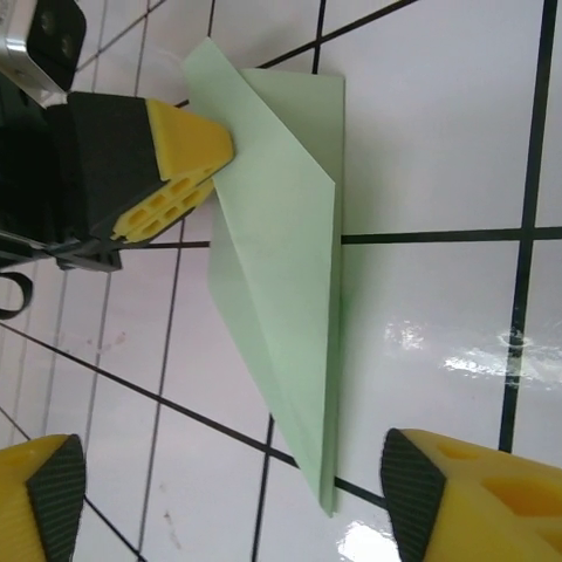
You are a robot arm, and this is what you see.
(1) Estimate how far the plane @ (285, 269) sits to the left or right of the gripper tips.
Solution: right by 2.3 cm
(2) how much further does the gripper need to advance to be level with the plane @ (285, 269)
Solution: 10.7 cm
